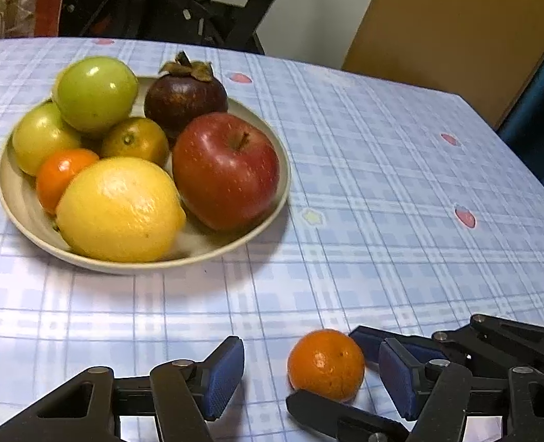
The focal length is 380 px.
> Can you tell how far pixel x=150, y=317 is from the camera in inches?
6.9 in
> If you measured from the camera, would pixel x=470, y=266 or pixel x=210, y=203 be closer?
pixel x=210, y=203
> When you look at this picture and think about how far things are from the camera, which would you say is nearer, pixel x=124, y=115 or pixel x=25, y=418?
pixel x=25, y=418
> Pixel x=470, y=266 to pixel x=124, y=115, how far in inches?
10.5 in
